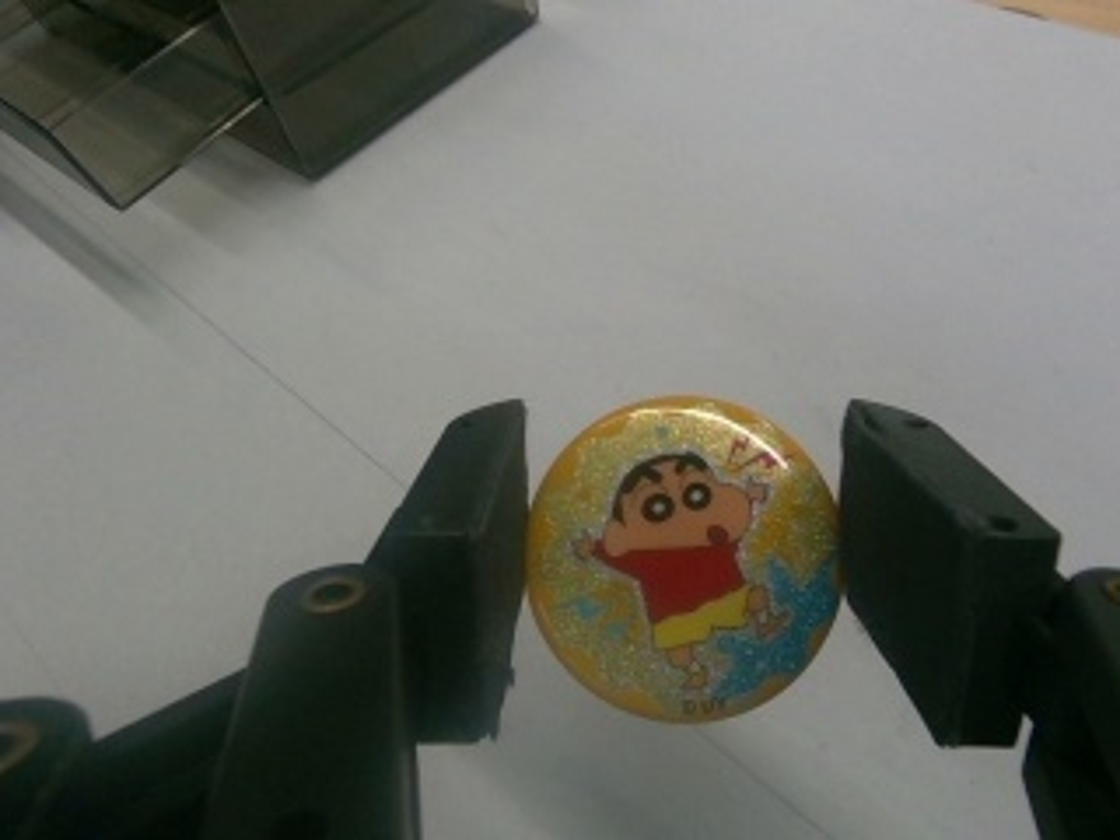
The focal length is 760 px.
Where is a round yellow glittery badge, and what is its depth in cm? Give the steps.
Pixel: (684, 586)
Edge pixels: (684, 397), (684, 719)
Size in the image = 719 − 397 = 322 px
Physical size ≈ 3.7 cm
Depth = focal length × physical size / size in the image = 760 × 3.7 / 322 = 8.7 cm
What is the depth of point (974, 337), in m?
0.216
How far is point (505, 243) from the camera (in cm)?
26.0
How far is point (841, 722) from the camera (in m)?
0.164
